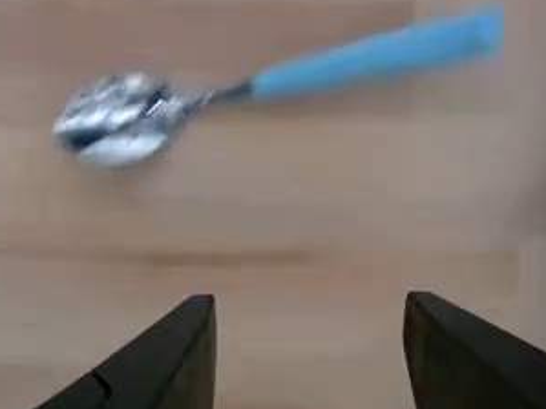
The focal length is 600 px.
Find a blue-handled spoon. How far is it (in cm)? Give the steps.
Pixel: (121, 119)
Opposite edges: (55, 132), (499, 50)
Apparent size = √((499 - 55)² + (132 - 50)²) = 452 px
True size ≈ 17.3 cm
Distance = focal length · true size / apparent size = 600 · 17.3 / 452 = 23.0 cm
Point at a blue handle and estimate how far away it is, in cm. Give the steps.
Pixel: (430, 44)
Opposite edges: (252, 90), (503, 26)
Apparent size = √((503 - 252)² + (90 - 26)²) = 259 px
True size ≈ 9.9 cm
Distance = focal length · true size / apparent size = 600 · 9.9 / 259 = 22.9 cm
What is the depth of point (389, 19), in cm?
22.6
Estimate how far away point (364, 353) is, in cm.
25.3
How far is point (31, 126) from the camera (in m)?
0.224
